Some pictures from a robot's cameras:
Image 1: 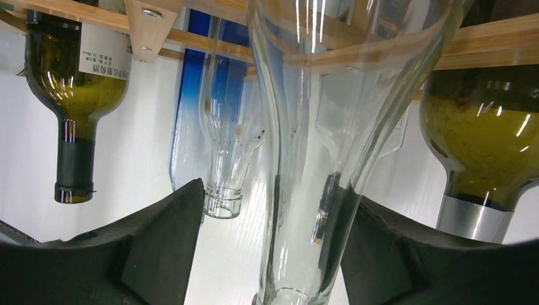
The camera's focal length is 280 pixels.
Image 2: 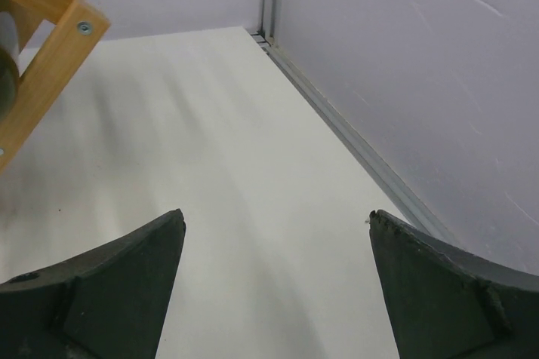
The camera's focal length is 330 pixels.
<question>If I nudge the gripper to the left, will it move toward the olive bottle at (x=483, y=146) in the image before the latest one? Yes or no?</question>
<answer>No.</answer>
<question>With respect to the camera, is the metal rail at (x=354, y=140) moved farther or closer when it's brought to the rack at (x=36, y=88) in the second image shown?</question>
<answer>Closer.</answer>
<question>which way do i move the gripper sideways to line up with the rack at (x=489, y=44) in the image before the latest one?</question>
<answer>Right.</answer>
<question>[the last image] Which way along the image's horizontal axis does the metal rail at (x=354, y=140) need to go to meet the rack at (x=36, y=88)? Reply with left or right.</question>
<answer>Left.</answer>
